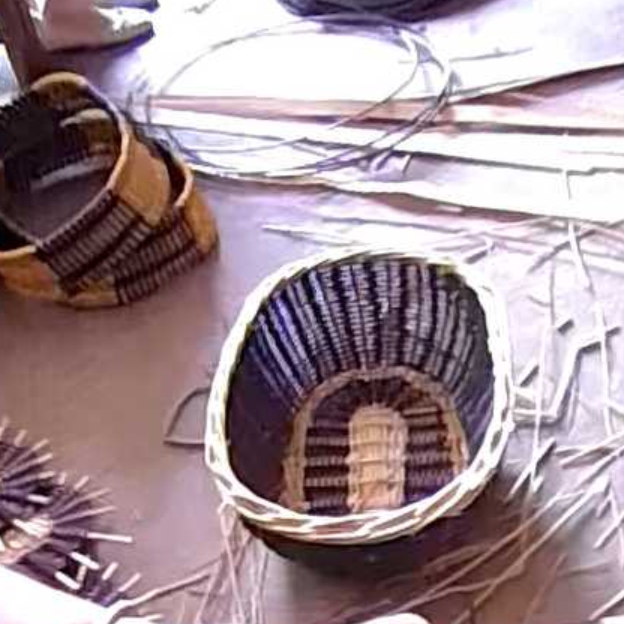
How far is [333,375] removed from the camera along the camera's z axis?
124.3 centimetres

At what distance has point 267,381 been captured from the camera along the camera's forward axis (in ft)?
3.795

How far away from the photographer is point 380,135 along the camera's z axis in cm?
165.3

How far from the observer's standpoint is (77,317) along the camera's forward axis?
1441 millimetres

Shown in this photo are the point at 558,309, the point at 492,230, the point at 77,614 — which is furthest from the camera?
the point at 492,230

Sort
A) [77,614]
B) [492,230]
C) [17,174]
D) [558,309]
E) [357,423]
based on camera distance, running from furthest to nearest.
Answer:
[17,174] > [492,230] > [558,309] > [357,423] > [77,614]

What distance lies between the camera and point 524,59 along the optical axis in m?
1.874

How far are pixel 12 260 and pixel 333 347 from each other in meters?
0.481

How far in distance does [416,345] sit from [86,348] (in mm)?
489

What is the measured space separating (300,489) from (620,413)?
40.7cm

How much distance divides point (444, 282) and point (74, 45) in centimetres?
130.2

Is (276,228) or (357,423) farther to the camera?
(276,228)

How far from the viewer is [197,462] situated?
1184 millimetres

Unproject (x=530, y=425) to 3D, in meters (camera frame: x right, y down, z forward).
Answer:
(0.269, 0.140, 1.163)

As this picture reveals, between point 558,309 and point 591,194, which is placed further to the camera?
point 591,194

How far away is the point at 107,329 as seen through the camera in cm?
143.2

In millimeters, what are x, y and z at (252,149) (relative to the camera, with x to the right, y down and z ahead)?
(-104, -288, 1700)

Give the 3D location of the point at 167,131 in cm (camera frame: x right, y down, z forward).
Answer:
(-26.3, -32.9, 176.0)

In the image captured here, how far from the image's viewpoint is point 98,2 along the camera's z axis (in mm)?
2185

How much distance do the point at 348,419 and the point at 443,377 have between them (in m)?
0.137

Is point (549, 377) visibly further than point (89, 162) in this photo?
No

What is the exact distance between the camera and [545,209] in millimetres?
1515

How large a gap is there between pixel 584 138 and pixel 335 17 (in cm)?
69.0
